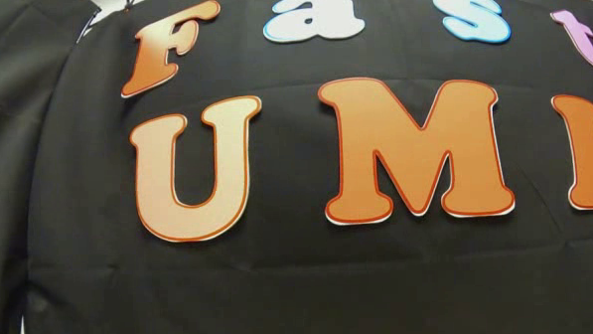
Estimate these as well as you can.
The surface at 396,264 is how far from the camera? About 479 mm.
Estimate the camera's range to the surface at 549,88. About 546 mm.
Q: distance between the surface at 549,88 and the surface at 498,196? About 359 mm.
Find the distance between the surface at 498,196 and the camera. About 490 mm.
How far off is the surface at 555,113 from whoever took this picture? About 534 mm.
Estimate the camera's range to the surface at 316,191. About 536 mm.
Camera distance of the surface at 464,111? About 538 mm.
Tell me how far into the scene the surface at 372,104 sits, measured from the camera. About 561 mm.
